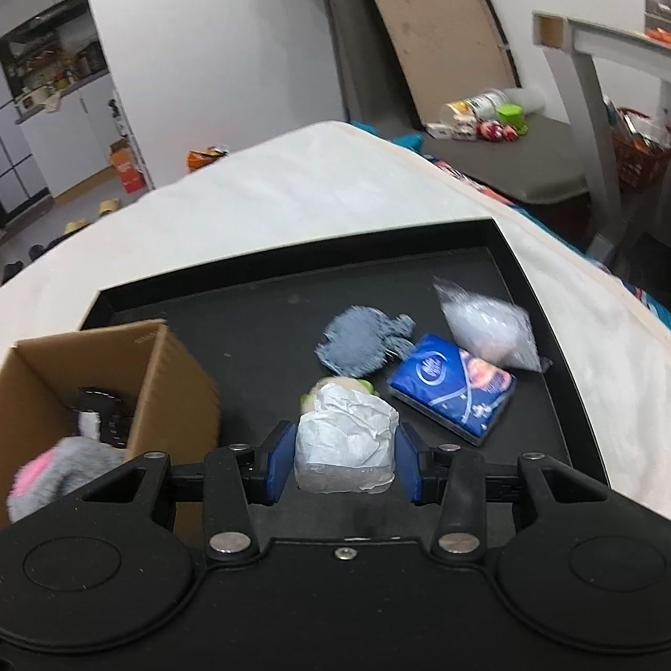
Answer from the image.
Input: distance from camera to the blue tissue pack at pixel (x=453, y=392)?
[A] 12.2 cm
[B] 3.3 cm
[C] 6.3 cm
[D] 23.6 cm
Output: D
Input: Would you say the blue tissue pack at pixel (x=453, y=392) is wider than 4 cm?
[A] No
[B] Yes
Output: B
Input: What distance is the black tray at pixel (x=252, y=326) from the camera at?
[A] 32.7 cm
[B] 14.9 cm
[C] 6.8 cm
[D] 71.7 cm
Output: A
